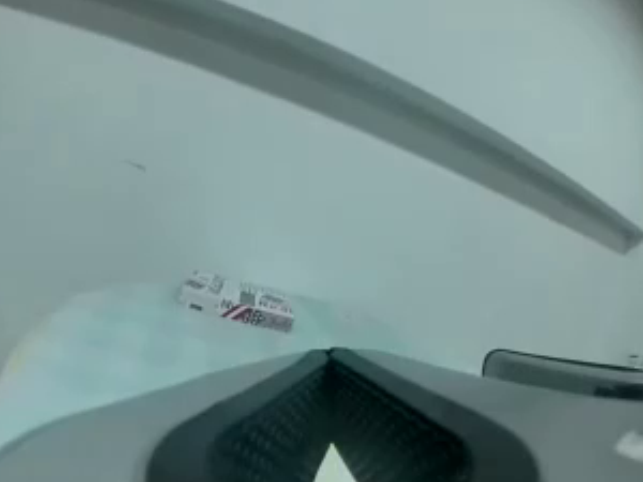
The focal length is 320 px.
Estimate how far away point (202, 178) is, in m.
0.940
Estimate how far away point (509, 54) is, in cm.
105.8
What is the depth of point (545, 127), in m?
1.129
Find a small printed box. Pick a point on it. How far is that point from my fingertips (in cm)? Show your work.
Where the fingertips would meet: at (335, 345), depth ≈ 11.0 cm
Small printed box: at (245, 303), depth ≈ 68.4 cm
Forward = object depth - fingertip depth = 68.4 - 11.0 = 57.4 cm
Right of the fingertips ≈ -15.9 cm
Down from the fingertips ≈ 18.1 cm
Total distance = √(forward² + right² + down²) = √(57.4² + (-15.9)² + 18.1²) = 62.3 cm
